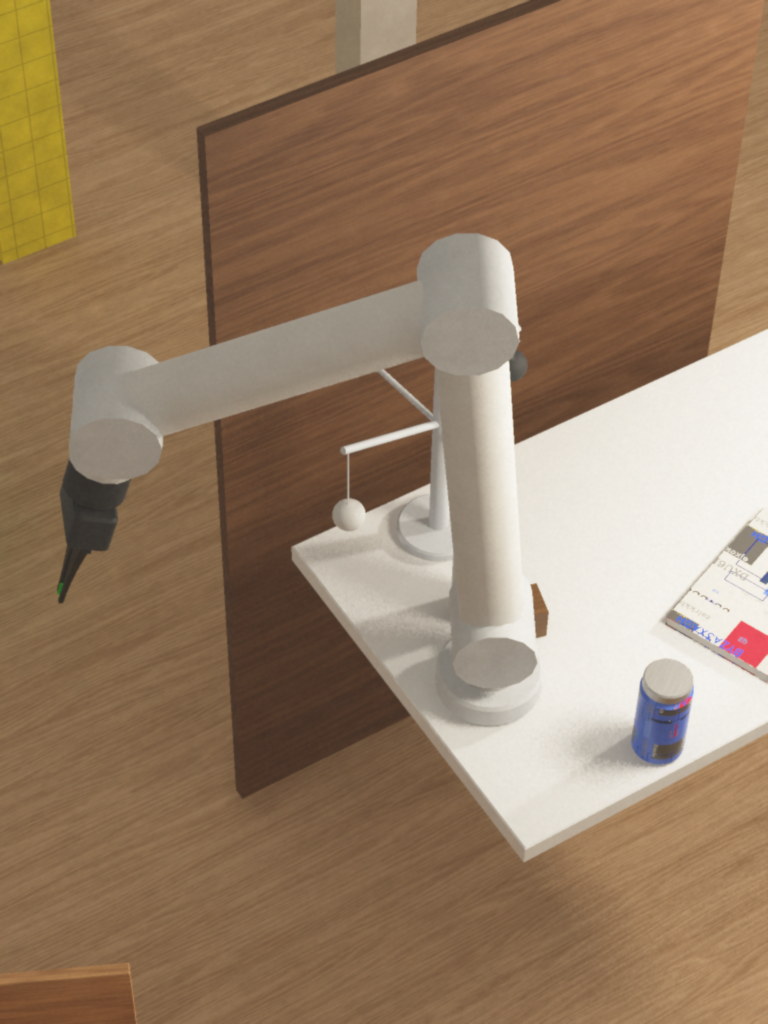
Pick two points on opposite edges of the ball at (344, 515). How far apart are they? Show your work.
Actual size ≈ 3.8 cm
Opposite edges: (332, 515), (364, 515)
Size in the image = 364 - 332 = 32 px
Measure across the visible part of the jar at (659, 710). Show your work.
Actual size ≈ 6.1 cm
Opposite edges: (636, 707), (689, 715)
Size in the image = sqrt((689 - 636)^2 + (715 - 707)^2) = 54 px
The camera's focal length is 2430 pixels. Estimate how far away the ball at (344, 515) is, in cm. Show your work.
Distance = focal length * actual size / size in the image = 2430 * 3.8 / 32 = 288.6 cm
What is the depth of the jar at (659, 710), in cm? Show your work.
Distance = focal length * actual size / size in the image = 2430 * 6.1 / 54 = 274.5 cm
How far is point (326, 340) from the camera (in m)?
2.493
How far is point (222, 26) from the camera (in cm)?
500.8
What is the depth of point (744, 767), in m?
3.808
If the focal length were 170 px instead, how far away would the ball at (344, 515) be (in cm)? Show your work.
Distance = focal length * actual size / size in the image = 170 * 3.8 / 32 = 20.2 cm
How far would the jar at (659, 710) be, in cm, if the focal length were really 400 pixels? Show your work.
Distance = focal length * actual size / size in the image = 400 * 6.1 / 54 = 45.2 cm
